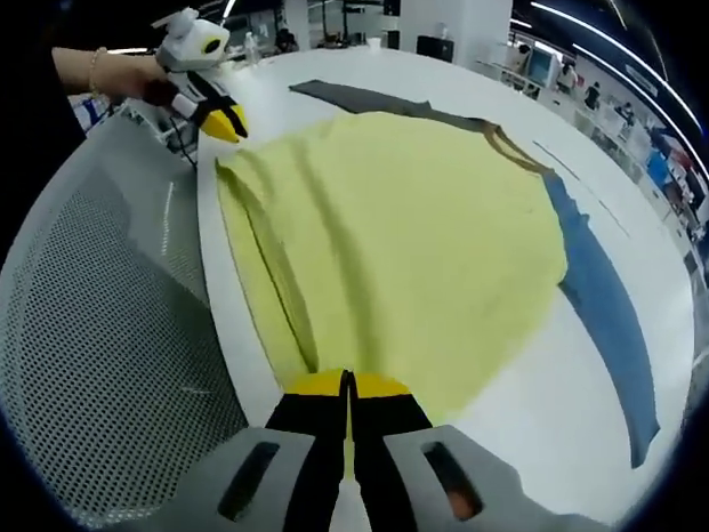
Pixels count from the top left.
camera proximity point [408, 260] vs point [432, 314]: Point [432, 314]
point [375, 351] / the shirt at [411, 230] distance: 10 centimetres
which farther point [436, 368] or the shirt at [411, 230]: The shirt at [411, 230]
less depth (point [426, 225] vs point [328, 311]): Point [328, 311]
